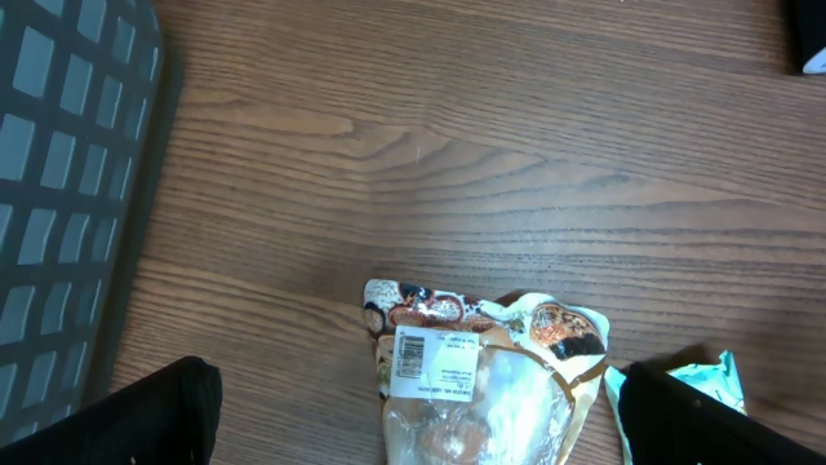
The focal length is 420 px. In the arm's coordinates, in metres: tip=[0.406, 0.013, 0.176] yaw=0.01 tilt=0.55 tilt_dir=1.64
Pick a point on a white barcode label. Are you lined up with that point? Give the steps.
White barcode label: at (412, 351)
Going straight down, the gripper lands at: (423, 314)
Offset right in the picture ≈ -0.006 m
Offset up in the picture ≈ -0.021 m
Picture right, in the arm's axes = (cos(yaw), sin(yaw)) = (cos(0.01), sin(0.01)) = (1.000, 0.010)
Picture up, in the arm's axes = (-sin(yaw), cos(yaw)) = (-0.010, 1.000)
Move = offset right * picture right + offset up * picture up = -0.006 * (1.000, 0.010) + (-0.021) * (-0.010, 1.000) = (-0.006, -0.021) m
Target = tip + move = (0.406, 0.013) + (-0.006, -0.021) = (0.400, -0.008) m
Distance to move = sqrt((-0.006)^2 + (-0.021)^2) = 0.022 m
Lined up (within 0.02 m)? 0.022 >= 0.02, so no
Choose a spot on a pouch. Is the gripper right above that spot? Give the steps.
Pouch: at (478, 386)
Going straight down, the gripper lands at: (423, 314)
Offset right in the picture ≈ 0.033 m
Offset up in the picture ≈ -0.042 m
Picture right, in the arm's axes = (cos(yaw), sin(yaw)) = (cos(0.01), sin(0.01)) = (1.000, 0.010)
Picture up, in the arm's axes = (-sin(yaw), cos(yaw)) = (-0.010, 1.000)
Move = offset right * picture right + offset up * picture up = 0.033 * (1.000, 0.010) + (-0.042) * (-0.010, 1.000) = (0.033, -0.042) m
Target = tip + move = (0.406, 0.013) + (0.033, -0.042) = (0.439, -0.029) m
Distance to move = sqrt(0.033^2 + (-0.042)^2) = 0.053 m
Lined up (within 0.02 m)? 0.053 >= 0.02, so no
